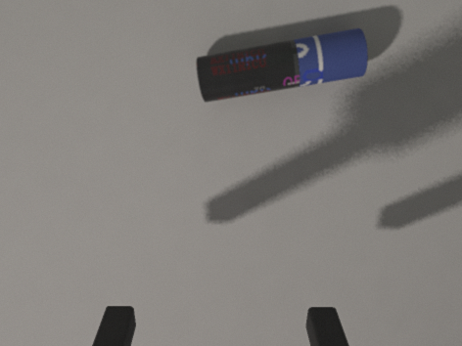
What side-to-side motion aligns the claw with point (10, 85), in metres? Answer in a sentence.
Laterally, point (10, 85) lies away from the gripper tips by 0.073 metres left.
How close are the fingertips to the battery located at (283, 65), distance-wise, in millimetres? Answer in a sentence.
From the fingertips, the distance to the battery located at (283, 65) comes to 86 millimetres.
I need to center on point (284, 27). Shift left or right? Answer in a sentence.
Point (284, 27) lies to the gripper's right.
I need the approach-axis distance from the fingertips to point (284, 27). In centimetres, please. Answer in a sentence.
In the pointing direction, the distance still to close between the jaws and point (284, 27) is 3.1 centimetres.
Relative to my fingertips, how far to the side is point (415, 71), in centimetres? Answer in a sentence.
The side-to-side move that centers the gripper on point (415, 71) is 6.4 centimetres right.
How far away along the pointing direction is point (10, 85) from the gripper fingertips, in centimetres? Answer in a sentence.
Looking down the gripper's axis, the fingertips are behind point (10, 85) by 3.4 centimetres.
